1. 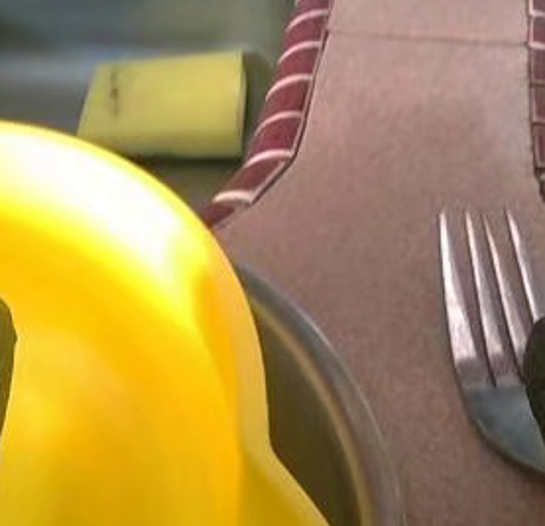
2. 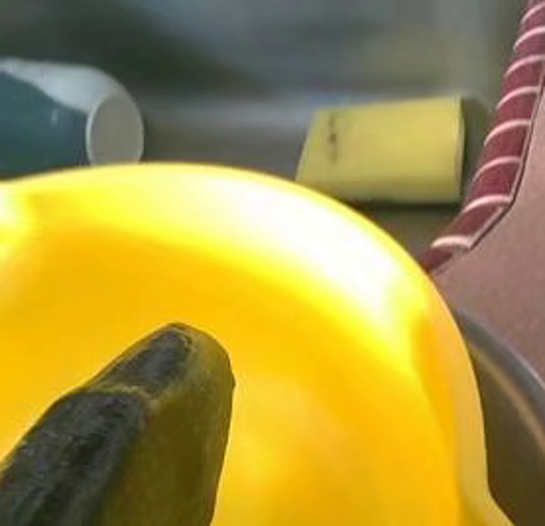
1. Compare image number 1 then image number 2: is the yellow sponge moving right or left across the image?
right
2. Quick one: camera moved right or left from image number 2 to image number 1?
right
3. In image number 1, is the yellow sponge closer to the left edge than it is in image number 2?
yes
